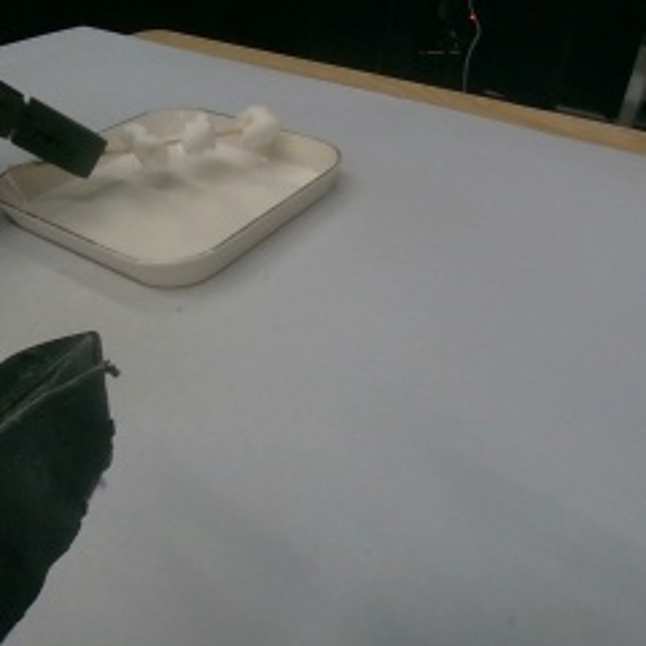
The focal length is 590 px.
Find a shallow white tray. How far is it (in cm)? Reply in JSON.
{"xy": [160, 222], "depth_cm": 31.0}
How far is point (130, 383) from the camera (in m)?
0.22
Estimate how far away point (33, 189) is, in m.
0.33
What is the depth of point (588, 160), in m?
0.37
